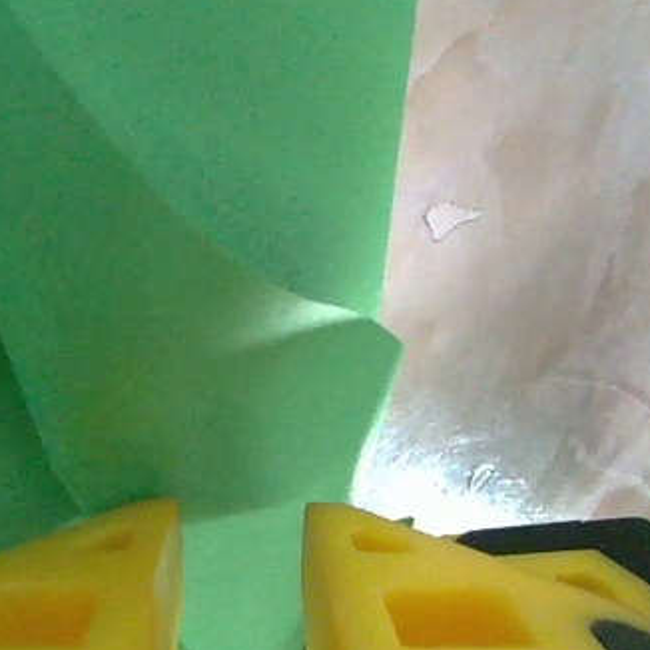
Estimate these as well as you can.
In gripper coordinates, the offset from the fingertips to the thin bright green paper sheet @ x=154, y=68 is 1.0cm to the left, 5.3cm up and 1.6cm forward.
